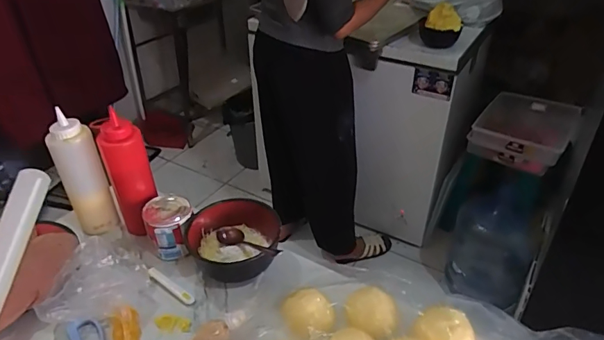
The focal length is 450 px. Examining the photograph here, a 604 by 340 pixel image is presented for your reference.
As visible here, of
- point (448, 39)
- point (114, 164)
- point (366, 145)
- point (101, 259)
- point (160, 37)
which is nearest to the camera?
point (101, 259)

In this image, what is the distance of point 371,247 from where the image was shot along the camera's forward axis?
6.138 feet

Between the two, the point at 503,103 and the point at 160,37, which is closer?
the point at 503,103

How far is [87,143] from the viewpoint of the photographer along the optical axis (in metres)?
0.696

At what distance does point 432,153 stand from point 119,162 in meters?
1.288

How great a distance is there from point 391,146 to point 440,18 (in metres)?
0.541

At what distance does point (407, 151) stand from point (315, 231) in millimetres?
490

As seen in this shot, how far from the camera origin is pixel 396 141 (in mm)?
1790

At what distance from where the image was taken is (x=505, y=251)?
1.549 metres

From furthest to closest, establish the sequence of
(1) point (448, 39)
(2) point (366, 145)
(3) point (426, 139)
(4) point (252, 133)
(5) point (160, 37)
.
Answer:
(5) point (160, 37), (4) point (252, 133), (2) point (366, 145), (3) point (426, 139), (1) point (448, 39)

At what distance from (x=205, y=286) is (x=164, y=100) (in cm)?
229.1

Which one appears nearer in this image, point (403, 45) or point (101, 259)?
point (101, 259)

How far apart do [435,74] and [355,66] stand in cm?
28.2

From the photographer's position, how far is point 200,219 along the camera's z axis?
747 mm

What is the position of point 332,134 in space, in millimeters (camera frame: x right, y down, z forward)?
(108, -128, 1612)

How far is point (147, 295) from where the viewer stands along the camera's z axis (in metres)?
0.681

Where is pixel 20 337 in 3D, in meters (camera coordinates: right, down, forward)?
(-0.385, 0.229, 0.615)

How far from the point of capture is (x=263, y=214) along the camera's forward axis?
749 millimetres

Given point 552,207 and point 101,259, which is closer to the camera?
point 101,259

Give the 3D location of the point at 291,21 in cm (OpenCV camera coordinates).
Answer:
(-3.1, -42.2, 127.9)

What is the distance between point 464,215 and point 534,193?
0.778 feet

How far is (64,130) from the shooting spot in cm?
68.3

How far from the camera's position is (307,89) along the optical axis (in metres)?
1.516
